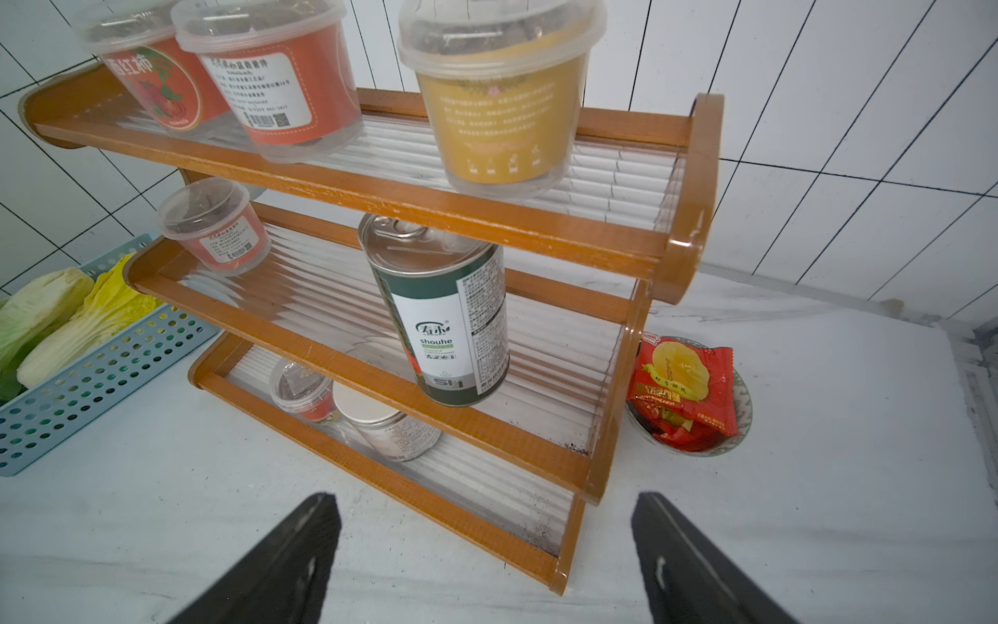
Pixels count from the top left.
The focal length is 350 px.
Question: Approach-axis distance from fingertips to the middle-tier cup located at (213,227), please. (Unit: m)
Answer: Around 0.261 meters

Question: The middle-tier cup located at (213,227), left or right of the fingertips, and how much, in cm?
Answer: Left by 25.7 centimeters

